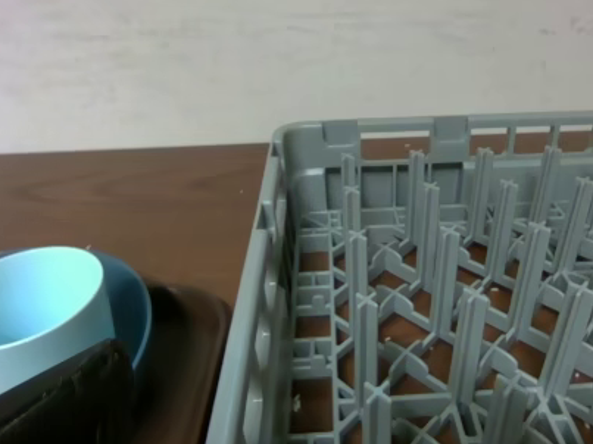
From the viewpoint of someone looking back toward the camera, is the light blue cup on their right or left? Right.
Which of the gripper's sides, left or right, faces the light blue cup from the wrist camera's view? Left.
